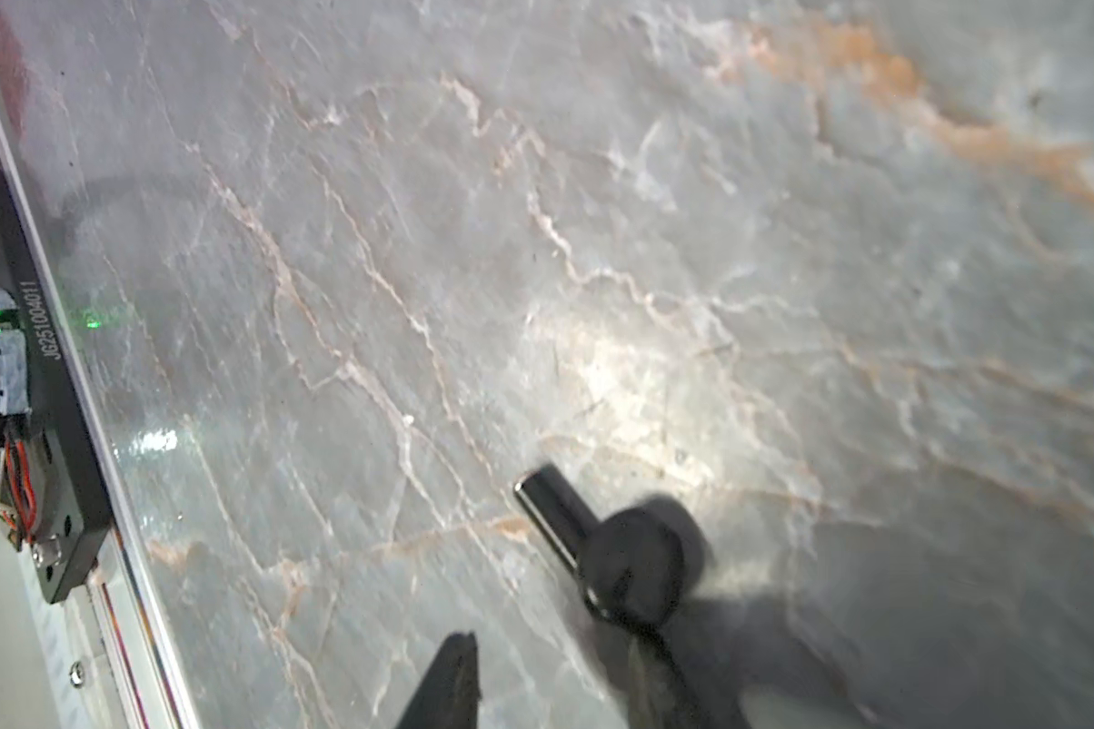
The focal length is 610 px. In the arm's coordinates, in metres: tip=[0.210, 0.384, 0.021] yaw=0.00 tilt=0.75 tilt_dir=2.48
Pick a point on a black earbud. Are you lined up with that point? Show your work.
Black earbud: pixel (629, 560)
Where the gripper would land if lowered straight down: (587, 642)
Offset right in the image ≈ 0.010 m
Offset up in the image ≈ 0.017 m
Image right, in the arm's axes = (cos(yaw), sin(yaw)) = (cos(0.00), sin(0.00)) = (1.000, 0.000)
Image up, in the arm's axes = (-sin(yaw), cos(yaw)) = (0.000, 1.000)
Move = offset right × image right + offset up × image up = 0.010 × (1.000, 0.000) + 0.017 × (0.000, 1.000) = (0.010, 0.017) m
Goal = tip + move = (0.210, 0.384) + (0.010, 0.017) = (0.220, 0.401) m
Distance to move = √(0.010² + 0.017²) = 0.01972 m
Lined up (within 0.02 m)? 0.01972 < 0.02, so yes
